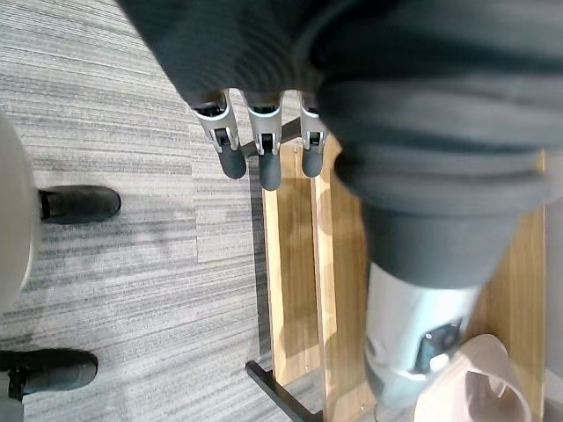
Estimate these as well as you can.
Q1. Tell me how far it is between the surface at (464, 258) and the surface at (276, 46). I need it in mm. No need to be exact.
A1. 61

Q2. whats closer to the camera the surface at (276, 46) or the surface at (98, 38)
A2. surface at (276, 46)

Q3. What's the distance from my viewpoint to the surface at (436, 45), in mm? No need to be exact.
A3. 40

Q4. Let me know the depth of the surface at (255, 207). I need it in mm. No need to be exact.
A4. 647

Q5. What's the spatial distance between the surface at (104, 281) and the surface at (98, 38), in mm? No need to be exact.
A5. 435

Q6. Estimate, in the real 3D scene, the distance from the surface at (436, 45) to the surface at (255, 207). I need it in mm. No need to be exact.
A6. 616

